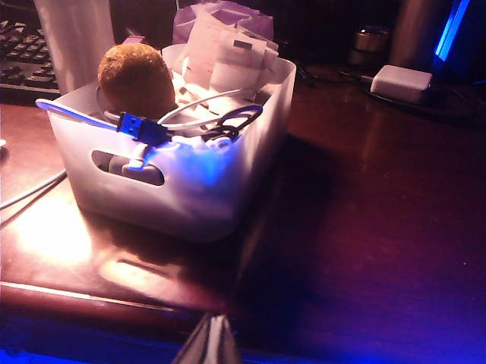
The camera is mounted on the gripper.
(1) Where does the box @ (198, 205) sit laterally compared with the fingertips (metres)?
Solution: 0.029 m to the left
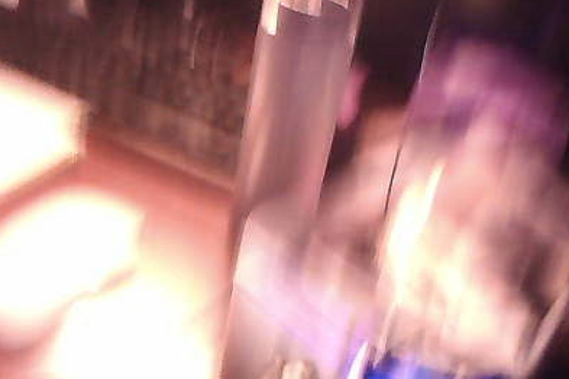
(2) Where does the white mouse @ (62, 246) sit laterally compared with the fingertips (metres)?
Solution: 0.187 m to the left
